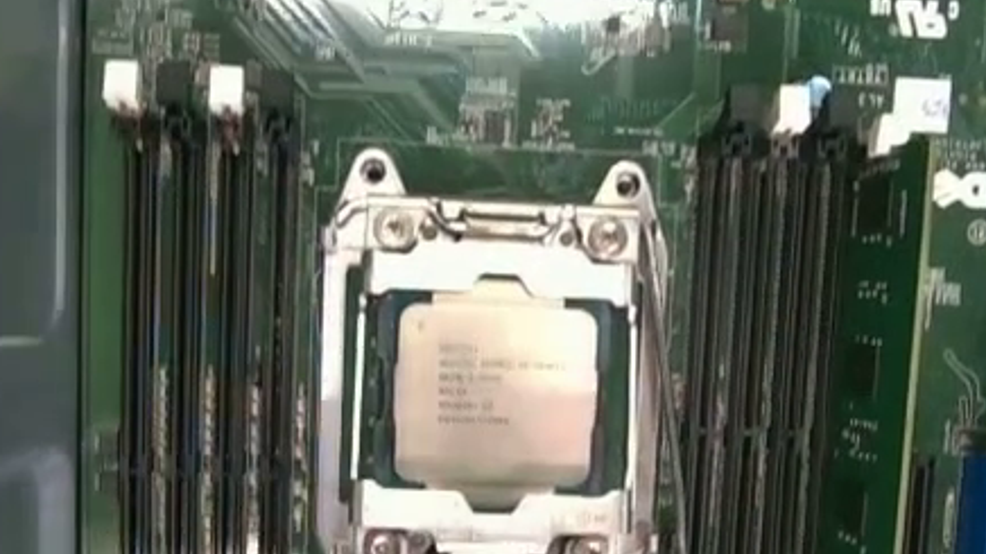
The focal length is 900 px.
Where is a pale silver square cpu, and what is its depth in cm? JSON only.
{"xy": [494, 394], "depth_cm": 19.6}
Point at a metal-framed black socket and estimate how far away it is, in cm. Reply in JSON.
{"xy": [349, 405], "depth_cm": 19.9}
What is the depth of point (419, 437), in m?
0.196
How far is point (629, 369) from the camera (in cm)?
20.1
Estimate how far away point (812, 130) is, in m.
0.188
